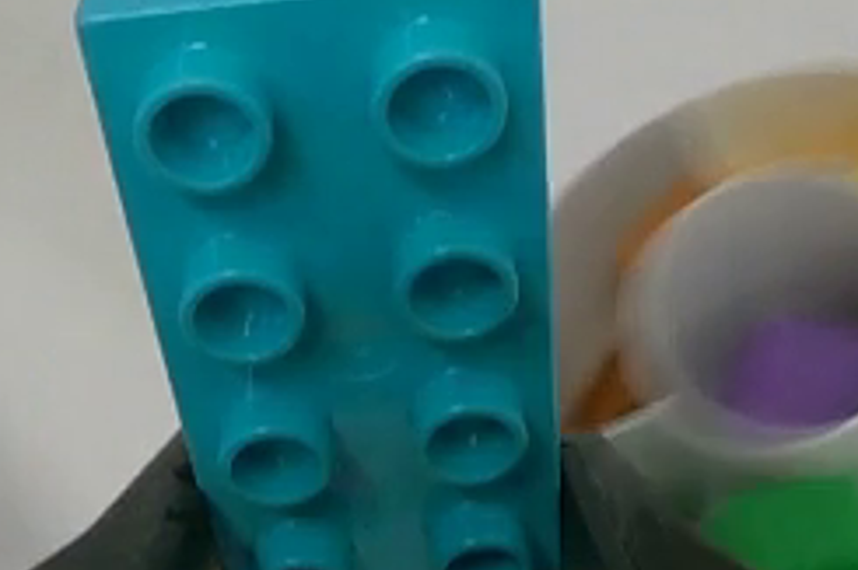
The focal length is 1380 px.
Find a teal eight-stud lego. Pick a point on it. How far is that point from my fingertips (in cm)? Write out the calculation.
Where the fingertips would meet: pixel (391, 463), depth ≈ 14.9 cm
Teal eight-stud lego: pixel (309, 61), depth ≈ 9.5 cm
Ahead = object depth - fingertip depth = 9.5 - 14.9 = -5.4 cm
Right of the fingertips ≈ -0.5 cm
Down from the fingertips ≈ -3.6 cm
Distance = sqrt(ahead^2 + right^2 + down^2) = sqrt((-5.4)^2 + (-0.5)^2 + (-3.6)^2) = 6.5 cm
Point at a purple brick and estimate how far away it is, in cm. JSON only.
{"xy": [800, 375], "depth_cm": 30.1}
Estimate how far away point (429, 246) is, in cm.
10.1
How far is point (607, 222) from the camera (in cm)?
34.5
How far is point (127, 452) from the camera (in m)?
0.471
